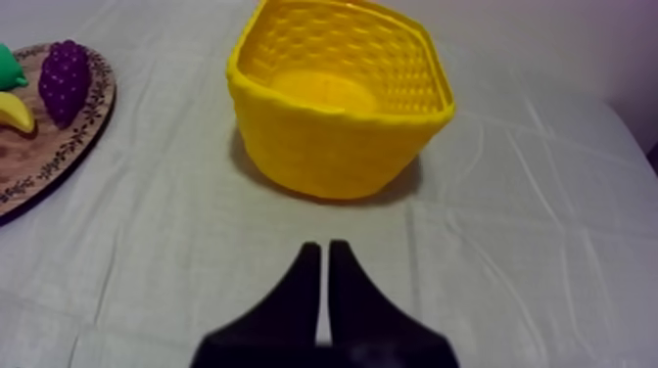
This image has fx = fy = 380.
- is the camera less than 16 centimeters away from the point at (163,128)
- no
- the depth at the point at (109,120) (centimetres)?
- 33.5 centimeters
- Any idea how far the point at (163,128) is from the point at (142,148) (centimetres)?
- 3.2 centimeters
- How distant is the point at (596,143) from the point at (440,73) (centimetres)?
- 39.9 centimeters
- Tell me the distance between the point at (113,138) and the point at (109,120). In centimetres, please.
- 2.9 centimeters
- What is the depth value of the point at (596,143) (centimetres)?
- 53.3 centimeters
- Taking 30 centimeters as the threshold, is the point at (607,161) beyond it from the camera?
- yes
